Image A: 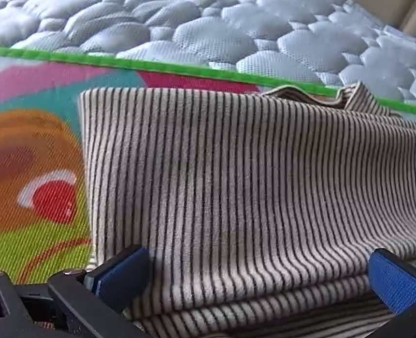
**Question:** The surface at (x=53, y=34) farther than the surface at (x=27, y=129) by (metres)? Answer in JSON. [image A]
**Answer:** {"answer_m": 0.073}

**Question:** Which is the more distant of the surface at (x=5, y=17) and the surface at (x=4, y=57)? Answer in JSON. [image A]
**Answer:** {"answer": "surface at (x=5, y=17)"}

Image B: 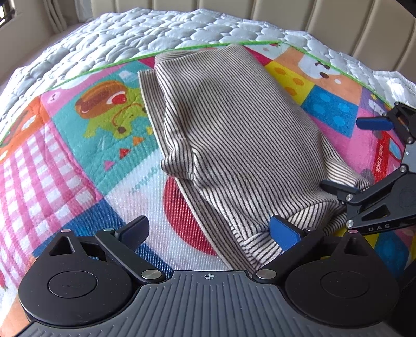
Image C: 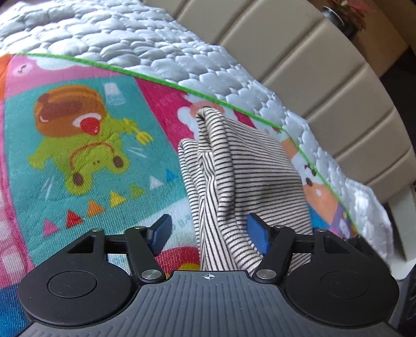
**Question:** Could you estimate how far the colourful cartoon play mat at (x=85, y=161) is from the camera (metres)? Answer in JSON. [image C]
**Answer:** {"answer_m": 0.160}

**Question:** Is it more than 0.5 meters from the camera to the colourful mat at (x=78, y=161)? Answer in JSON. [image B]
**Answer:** {"answer": false}

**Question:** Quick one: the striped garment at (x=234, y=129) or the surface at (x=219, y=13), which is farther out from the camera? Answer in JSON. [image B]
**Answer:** {"answer": "surface at (x=219, y=13)"}

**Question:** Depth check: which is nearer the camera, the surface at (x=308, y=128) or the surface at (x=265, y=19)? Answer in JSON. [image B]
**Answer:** {"answer": "surface at (x=308, y=128)"}

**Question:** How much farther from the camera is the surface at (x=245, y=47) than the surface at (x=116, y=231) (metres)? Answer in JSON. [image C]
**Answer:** {"answer_m": 0.362}

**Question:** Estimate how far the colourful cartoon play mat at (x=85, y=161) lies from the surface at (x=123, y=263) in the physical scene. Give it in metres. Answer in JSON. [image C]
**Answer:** {"answer_m": 0.101}

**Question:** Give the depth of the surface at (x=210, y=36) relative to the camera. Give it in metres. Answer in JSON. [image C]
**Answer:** {"answer_m": 0.522}

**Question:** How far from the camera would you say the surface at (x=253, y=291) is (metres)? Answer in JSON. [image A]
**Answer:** {"answer_m": 0.141}

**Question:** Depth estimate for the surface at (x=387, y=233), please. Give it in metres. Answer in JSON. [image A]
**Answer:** {"answer_m": 0.170}

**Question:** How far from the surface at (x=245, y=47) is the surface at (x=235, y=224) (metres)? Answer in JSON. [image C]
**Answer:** {"answer_m": 0.569}

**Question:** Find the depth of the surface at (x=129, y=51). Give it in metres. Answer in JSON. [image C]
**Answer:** {"answer_m": 0.282}

